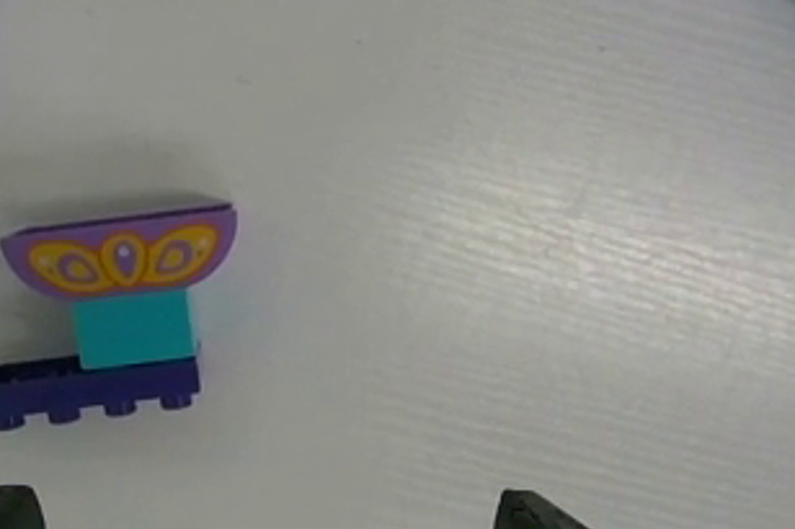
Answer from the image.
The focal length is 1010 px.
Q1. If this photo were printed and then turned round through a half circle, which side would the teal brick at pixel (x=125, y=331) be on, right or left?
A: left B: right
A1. B

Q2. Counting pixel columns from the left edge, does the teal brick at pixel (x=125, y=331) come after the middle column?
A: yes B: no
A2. B

